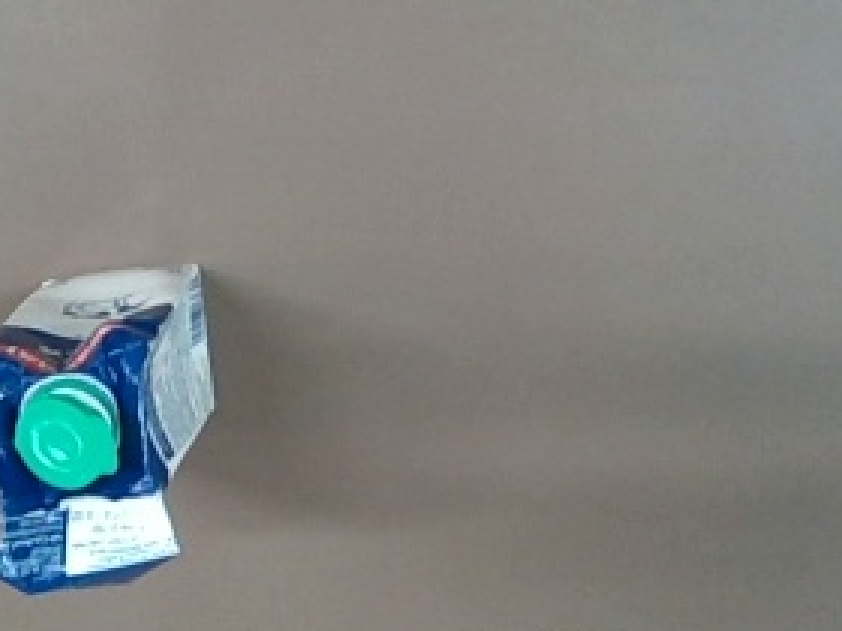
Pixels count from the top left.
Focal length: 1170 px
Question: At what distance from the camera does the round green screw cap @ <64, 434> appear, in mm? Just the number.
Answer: 368

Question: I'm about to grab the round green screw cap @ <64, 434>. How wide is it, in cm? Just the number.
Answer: 3.4

